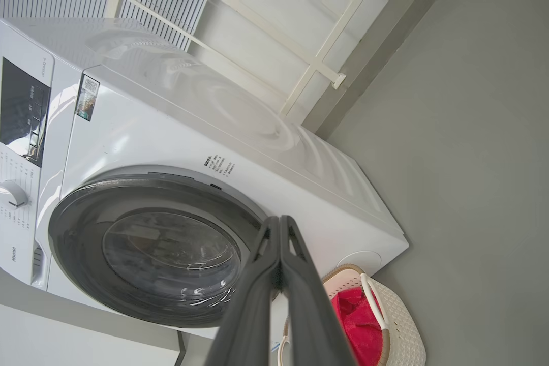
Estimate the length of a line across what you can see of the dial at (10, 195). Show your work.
Actual span ≈ 5.4 cm
Endpoints: (3, 181), (16, 208)
Span in pixels = √((16 − 3)² + (208 − 181)²) = 30 px
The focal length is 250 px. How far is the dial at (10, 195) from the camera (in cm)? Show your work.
Depth = focal length × actual span / span in pixels = 250 × 5.4 / 30 = 45.0 cm
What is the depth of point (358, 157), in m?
0.880
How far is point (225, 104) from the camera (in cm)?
54.2
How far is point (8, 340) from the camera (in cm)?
131.8
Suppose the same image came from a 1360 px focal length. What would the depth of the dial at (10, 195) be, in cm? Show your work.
Depth = focal length × actual span / span in pixels = 1360 × 5.4 / 30 = 244.8 cm
